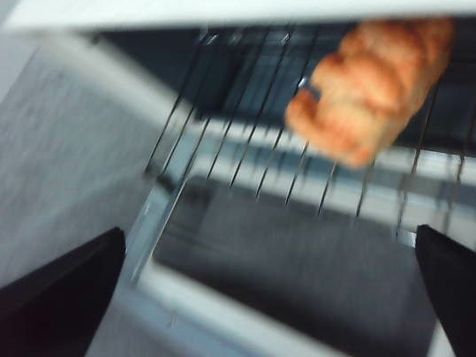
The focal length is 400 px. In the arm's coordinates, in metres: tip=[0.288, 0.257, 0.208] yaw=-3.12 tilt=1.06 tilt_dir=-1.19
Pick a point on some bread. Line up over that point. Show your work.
Bread: at (373, 83)
Where the gripper would land: (421, 328)
Offset right in the picture ≈ 0.027 m (measured parallel to the ground, though from here the point appears left of the landing spot)
Offset up in the picture ≈ 0.091 m
Picture right, in the arm's axes = (cos(yaw), sin(yaw)) = (cos(-3.12), sin(-3.12)) = (-1.000, -0.022)
Picture up, in the arm's axes = (-sin(yaw), cos(yaw)) = (0.022, -1.000)
Move = offset right × picture right + offset up × picture up = 0.027 × (-1.000, -0.022) + 0.091 × (0.022, -1.000) = (-0.025, -0.092) m
Target = tip + move = (0.288, 0.257) + (-0.025, -0.092) = (0.263, 0.165) m
Length of the move = √((-0.025)² + (-0.092)²) = 0.095 m
Lined up before the move (within 0.02 m)? 0.095 ≥ 0.02, so no
